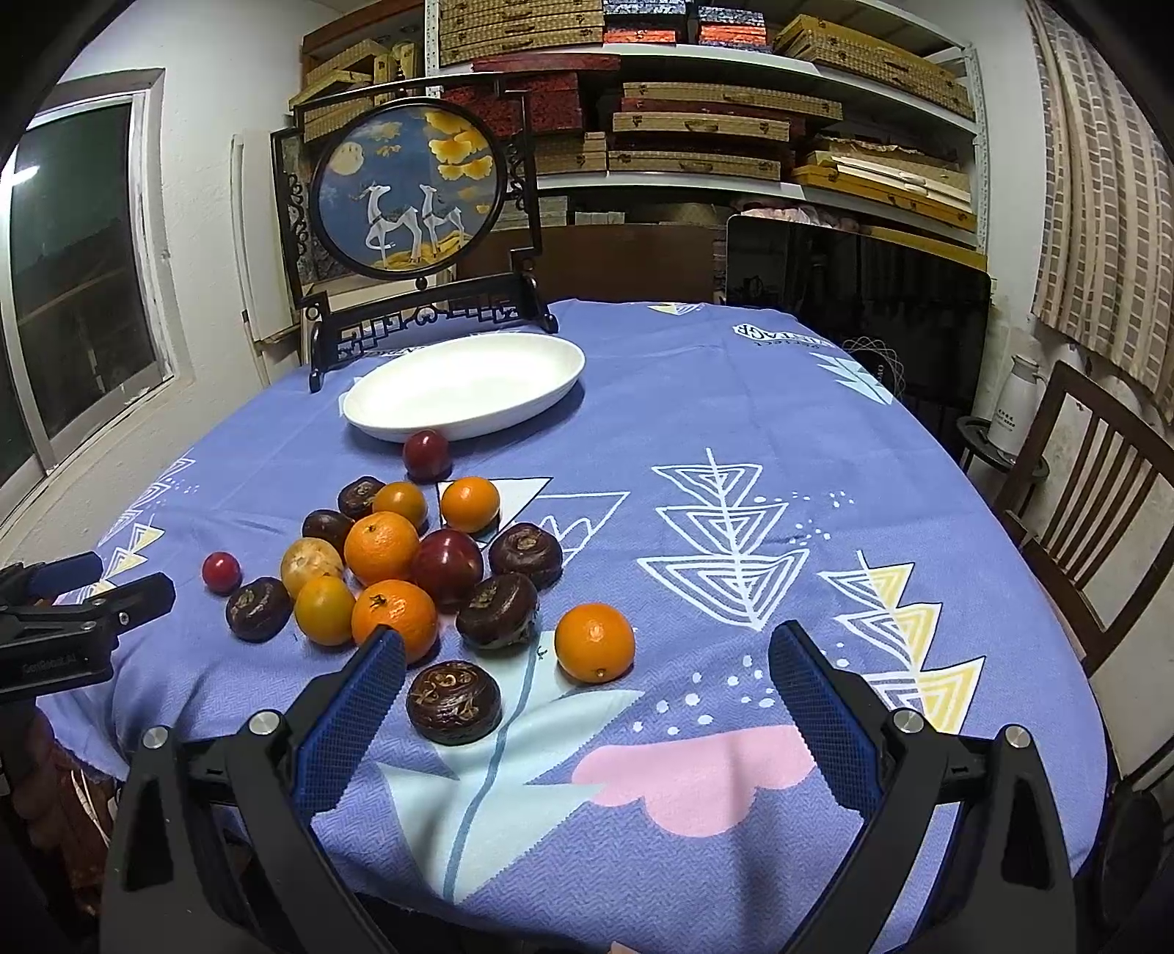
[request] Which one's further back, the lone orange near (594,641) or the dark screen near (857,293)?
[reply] The dark screen
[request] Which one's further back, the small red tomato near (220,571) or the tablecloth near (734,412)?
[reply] The tablecloth
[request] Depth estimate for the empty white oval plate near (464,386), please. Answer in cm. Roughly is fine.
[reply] Approx. 49 cm
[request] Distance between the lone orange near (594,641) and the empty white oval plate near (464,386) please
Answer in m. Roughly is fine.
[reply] Approx. 0.39 m
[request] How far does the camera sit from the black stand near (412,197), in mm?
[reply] Approx. 532 mm
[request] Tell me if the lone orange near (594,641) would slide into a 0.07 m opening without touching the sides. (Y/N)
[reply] Y
